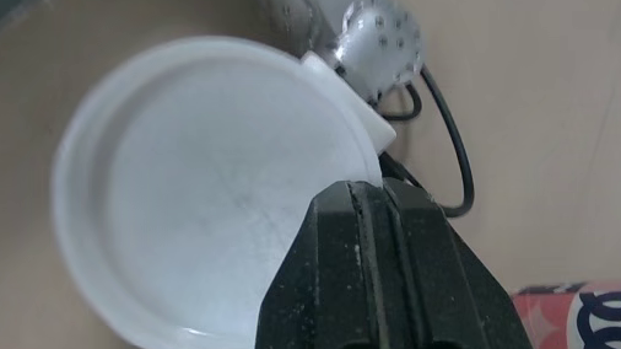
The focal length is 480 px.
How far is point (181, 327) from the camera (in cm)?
9.8
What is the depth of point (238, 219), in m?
0.103
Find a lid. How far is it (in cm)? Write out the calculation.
Position in the image: (203, 247)
Edge pixels: (105, 319), (291, 56)
Size in the image = sqrt((291 - 105)^2 + (319 - 56)^2) = 322 px
Actual size: about 6.3 cm
Depth = focal length * actual size / size in the image = 480 * 6.3 / 322 = 9.4 cm
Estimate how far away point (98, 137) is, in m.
0.094
